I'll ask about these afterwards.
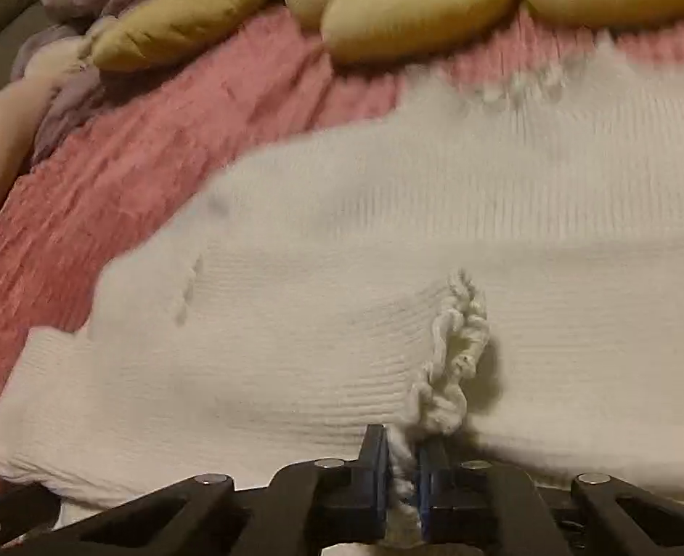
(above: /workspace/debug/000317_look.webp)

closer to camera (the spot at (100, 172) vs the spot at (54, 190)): the spot at (100, 172)
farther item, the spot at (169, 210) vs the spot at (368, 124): the spot at (169, 210)
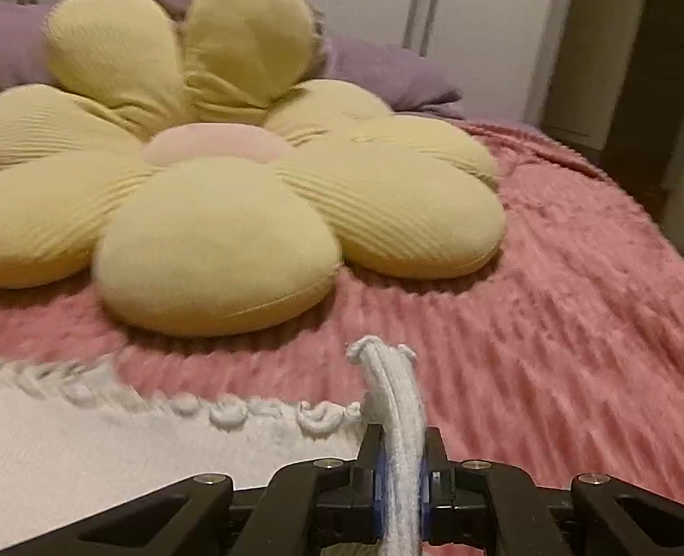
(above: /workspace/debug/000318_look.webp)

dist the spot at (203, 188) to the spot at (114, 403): 7 in
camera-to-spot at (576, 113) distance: 133 in
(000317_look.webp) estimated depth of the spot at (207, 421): 7 in
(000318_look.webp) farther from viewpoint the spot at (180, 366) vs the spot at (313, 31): the spot at (313, 31)
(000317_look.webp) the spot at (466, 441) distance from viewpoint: 6 in
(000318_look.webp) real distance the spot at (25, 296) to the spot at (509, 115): 75 in
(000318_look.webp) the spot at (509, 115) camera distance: 75 in
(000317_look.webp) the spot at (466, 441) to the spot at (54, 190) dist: 26 in
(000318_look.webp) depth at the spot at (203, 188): 13 in
